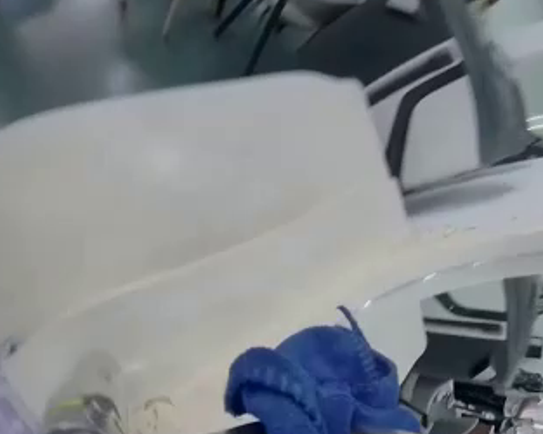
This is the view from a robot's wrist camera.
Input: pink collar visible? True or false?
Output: false
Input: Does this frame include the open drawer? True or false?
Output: false
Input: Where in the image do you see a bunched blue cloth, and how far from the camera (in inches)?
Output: [311, 433], 2.7 in
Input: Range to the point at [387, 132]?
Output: 32.6 in
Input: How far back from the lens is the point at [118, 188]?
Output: 13.7 in
